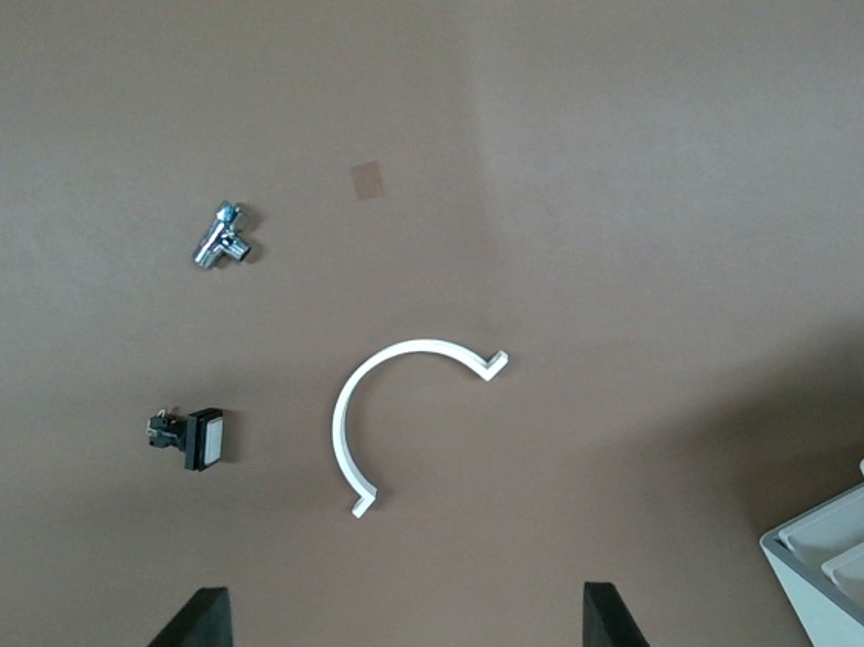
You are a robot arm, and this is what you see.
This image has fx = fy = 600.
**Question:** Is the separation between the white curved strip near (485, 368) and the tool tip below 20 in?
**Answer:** Yes

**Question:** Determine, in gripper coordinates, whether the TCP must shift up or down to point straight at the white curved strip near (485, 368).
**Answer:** Up

